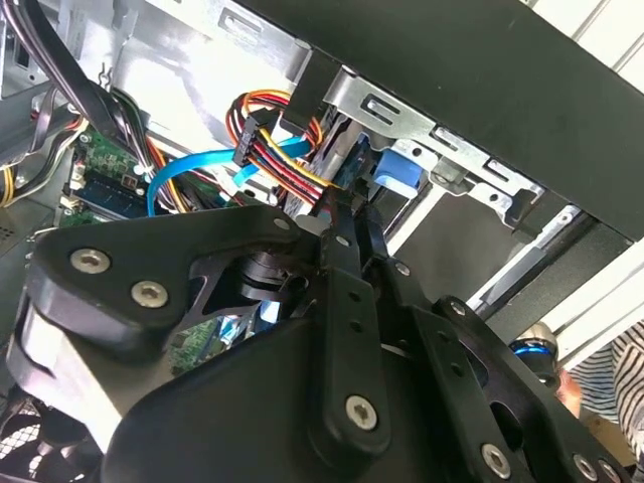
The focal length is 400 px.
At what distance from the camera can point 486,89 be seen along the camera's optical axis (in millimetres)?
113

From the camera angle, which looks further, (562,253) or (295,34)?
(562,253)

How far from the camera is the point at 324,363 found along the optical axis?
0.069m

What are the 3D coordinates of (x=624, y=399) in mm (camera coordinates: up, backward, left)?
(-251, -617, -476)

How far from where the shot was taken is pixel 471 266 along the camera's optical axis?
188 mm

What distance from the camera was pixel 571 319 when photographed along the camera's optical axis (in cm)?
40.1

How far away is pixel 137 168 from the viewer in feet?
0.976

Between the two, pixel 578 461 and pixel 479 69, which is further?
pixel 479 69

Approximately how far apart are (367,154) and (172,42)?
19.5cm

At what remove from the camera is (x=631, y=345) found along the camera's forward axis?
609mm

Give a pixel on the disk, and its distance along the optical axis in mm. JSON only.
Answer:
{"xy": [392, 171], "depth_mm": 145}

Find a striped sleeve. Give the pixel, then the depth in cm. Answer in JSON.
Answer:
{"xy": [620, 375], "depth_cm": 62.8}

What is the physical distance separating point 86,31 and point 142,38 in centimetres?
6.2

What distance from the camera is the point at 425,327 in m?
0.094

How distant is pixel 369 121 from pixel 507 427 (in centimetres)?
9.2

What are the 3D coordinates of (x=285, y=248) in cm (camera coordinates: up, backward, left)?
(-0.2, -11.0, 1.0)

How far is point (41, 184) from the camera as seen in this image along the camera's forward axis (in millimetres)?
308

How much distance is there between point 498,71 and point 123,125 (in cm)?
19.3
